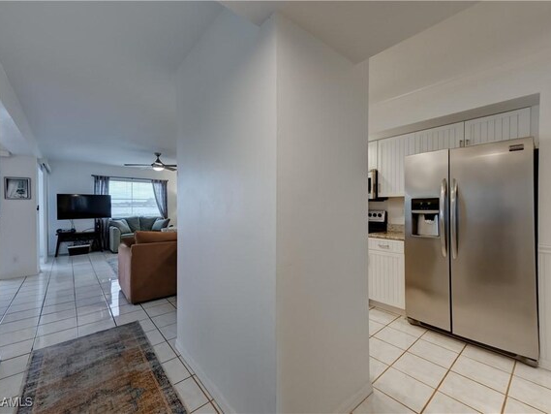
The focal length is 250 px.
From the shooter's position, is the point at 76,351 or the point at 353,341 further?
the point at 76,351

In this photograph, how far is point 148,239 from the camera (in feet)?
10.7

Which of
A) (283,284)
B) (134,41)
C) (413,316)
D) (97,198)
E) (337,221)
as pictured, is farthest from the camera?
(97,198)

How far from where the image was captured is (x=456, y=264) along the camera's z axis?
217 centimetres

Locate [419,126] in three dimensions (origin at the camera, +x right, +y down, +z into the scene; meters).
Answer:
(1.55, -0.87, 2.66)

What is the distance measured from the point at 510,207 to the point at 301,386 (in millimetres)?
2043

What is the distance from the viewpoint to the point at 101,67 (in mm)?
2079

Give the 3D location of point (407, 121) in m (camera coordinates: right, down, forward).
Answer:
(1.40, -0.91, 2.62)

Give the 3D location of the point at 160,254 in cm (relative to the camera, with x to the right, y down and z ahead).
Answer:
(-152, 62, 325)

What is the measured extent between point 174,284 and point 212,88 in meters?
2.73

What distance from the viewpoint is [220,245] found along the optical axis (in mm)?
1509

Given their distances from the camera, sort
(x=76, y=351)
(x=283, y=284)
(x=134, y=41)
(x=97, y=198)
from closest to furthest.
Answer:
1. (x=283, y=284)
2. (x=134, y=41)
3. (x=76, y=351)
4. (x=97, y=198)

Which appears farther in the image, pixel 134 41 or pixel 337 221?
pixel 134 41

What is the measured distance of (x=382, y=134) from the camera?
2.99 metres

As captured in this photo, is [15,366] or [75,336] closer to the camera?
[15,366]

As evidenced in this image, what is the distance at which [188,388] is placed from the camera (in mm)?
1665

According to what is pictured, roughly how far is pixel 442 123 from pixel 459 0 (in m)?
1.78

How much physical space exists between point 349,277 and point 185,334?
4.60 feet

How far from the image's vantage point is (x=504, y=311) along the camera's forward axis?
196 centimetres

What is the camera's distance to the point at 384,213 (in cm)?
327

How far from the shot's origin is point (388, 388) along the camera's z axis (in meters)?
1.67

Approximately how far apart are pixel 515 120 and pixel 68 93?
4.30 metres

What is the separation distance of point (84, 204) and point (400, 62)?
737 centimetres
